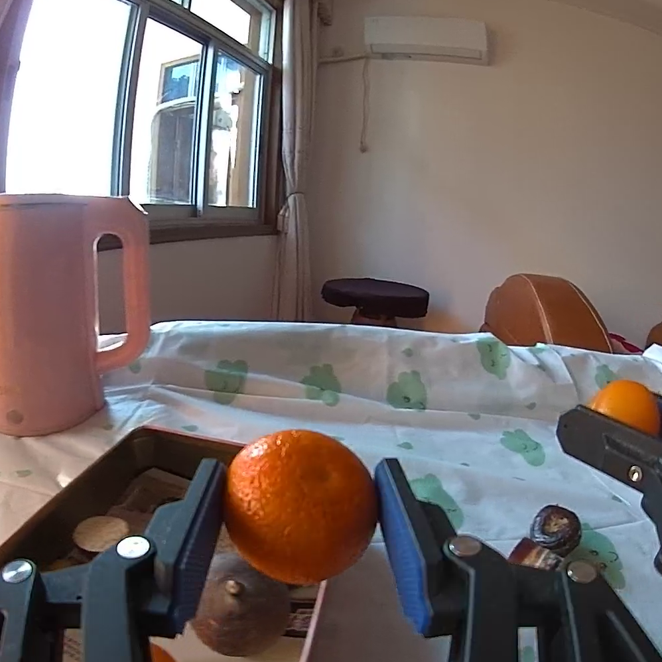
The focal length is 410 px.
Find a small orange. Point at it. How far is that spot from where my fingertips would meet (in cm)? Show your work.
Where the fingertips would meet: at (298, 472), depth ≈ 13.1 cm
Small orange: at (302, 498), depth ≈ 10.0 cm
Forward = object depth − fingertip depth = 10.0 − 13.1 = -3.1 cm
Right of the fingertips ≈ 0.1 cm
Down from the fingertips ≈ -0.1 cm
Distance = √(forward² + right² + down²) = √((-3.1)² + 0.1² + (-0.1)²) = 3.1 cm
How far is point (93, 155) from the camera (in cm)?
115.0
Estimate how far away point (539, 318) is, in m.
1.269
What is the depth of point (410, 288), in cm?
224.2
